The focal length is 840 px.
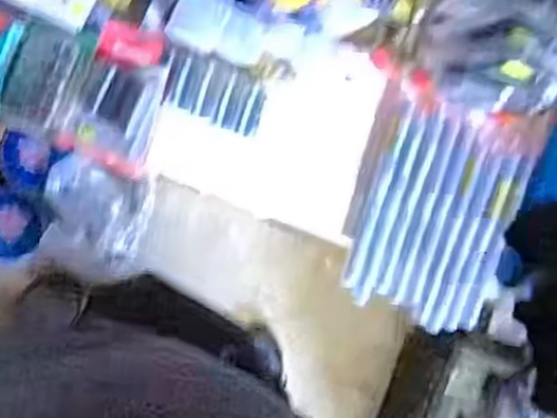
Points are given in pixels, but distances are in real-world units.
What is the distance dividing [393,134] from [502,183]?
16.5 centimetres

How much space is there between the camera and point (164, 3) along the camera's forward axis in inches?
39.62

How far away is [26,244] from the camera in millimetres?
1228

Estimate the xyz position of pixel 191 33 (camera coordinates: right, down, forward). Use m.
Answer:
(-0.108, -0.213, 1.013)

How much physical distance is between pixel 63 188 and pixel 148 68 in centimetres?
31.7

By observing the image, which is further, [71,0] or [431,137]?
[431,137]

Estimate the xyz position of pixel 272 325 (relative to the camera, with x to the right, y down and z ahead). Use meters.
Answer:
(-0.017, 0.207, 1.496)

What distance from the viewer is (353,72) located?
1.392m

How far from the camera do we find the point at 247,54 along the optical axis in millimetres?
1019

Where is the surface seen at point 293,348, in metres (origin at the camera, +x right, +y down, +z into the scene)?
(0.021, 0.249, 1.503)

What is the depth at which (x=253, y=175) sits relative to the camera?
57.73 inches

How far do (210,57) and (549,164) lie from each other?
1.598 feet

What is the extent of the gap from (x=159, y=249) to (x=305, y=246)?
0.848 ft

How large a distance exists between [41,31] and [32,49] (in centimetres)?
2.4

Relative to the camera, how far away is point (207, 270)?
1.488 m

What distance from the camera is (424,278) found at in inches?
45.77

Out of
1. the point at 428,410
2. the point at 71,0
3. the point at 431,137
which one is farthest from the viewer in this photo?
the point at 428,410

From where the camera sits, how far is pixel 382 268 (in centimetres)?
113.9

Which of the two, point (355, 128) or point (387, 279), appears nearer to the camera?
point (387, 279)

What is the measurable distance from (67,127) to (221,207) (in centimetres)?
51.2

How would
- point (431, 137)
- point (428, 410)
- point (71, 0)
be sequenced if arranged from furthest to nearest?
point (428, 410) > point (431, 137) > point (71, 0)

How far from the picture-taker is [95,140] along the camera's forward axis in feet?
3.250
